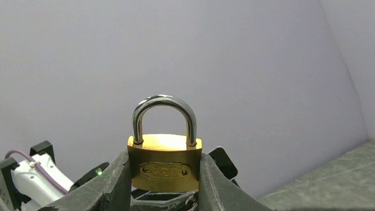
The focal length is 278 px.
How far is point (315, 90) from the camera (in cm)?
80.3
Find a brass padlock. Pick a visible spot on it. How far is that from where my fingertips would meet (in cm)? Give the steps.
Where the fingertips would meet: at (167, 159), depth ≈ 14.9 cm
Brass padlock: at (165, 160), depth ≈ 13.4 cm
Ahead = object depth - fingertip depth = 13.4 - 14.9 = -1.5 cm
Right of the fingertips ≈ -0.1 cm
Down from the fingertips ≈ -0.1 cm
Distance = √(ahead² + right² + down²) = √((-1.5)² + (-0.1)² + (-0.1)²) = 1.5 cm
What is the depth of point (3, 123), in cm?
70.9
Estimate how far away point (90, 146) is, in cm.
73.7
